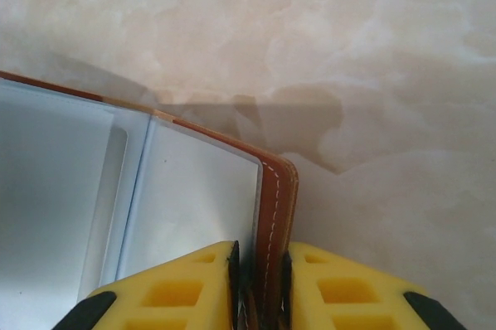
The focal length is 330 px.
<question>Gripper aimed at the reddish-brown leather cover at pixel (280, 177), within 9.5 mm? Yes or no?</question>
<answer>no</answer>
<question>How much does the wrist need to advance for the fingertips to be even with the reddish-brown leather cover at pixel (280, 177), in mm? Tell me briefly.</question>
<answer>Around 7 mm to go.</answer>
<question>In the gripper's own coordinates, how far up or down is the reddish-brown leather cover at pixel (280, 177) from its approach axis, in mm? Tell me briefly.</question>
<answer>Go 23 mm up.</answer>
